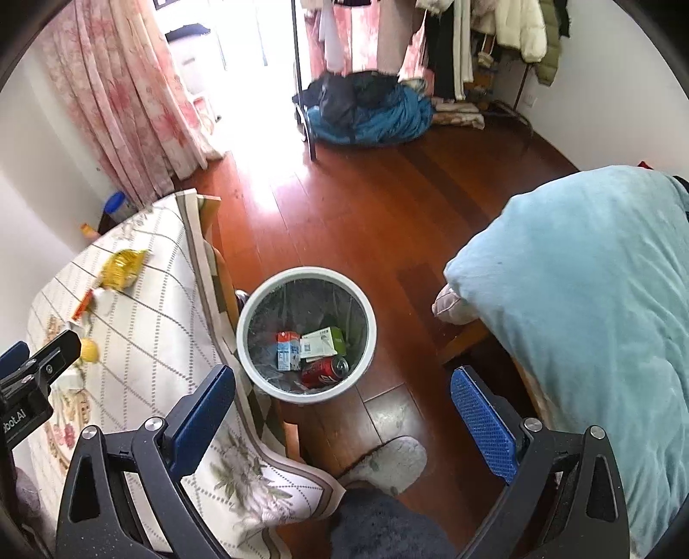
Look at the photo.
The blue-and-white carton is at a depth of 564 millimeters.
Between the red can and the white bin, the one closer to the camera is the white bin.
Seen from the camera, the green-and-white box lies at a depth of 601 millimeters.
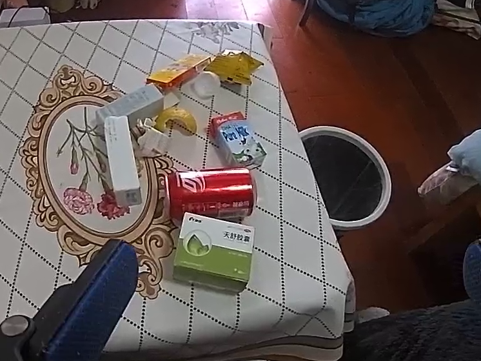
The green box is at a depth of 416 millimeters.
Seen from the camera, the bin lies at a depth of 947 millimeters.
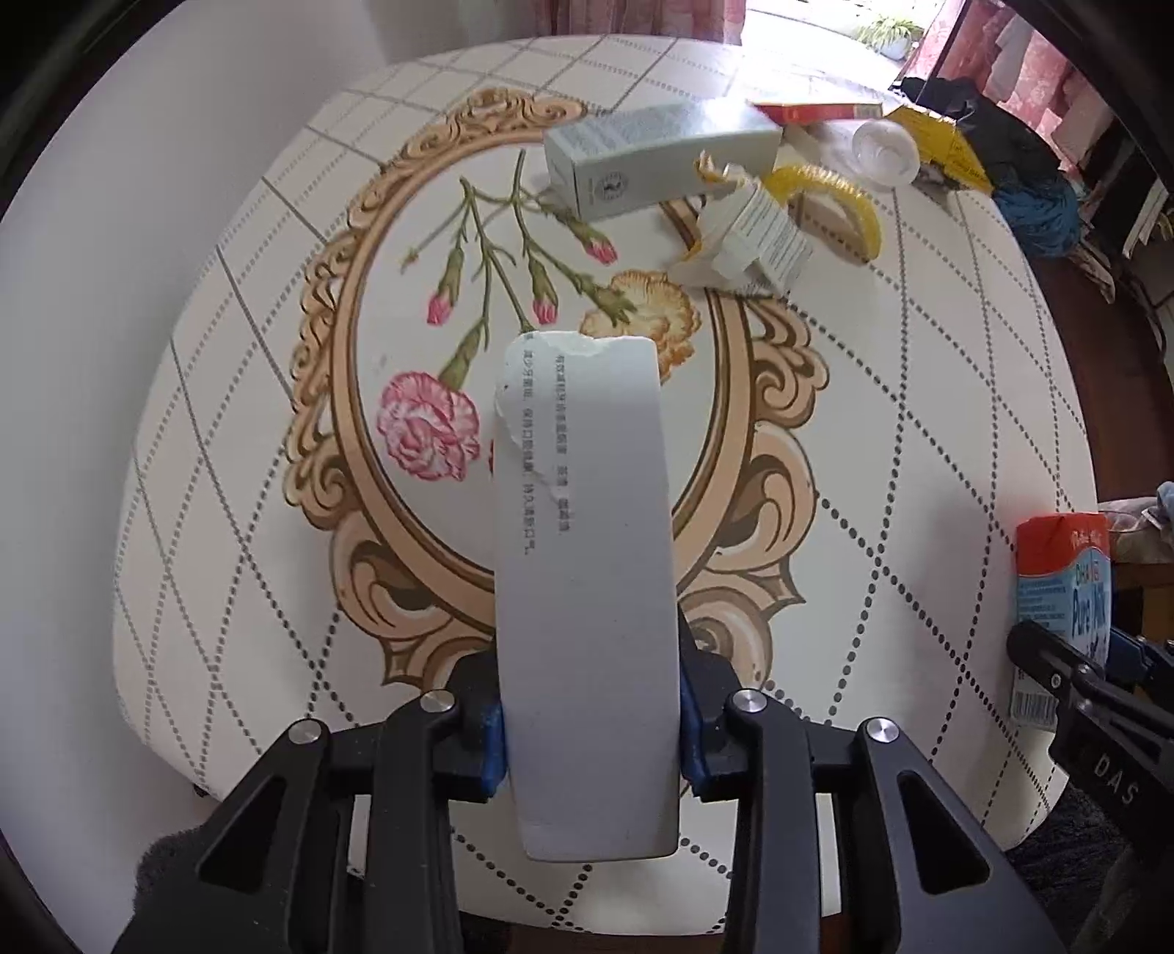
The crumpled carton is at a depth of 147 millimeters.
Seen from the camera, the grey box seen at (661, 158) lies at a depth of 147 millimeters.
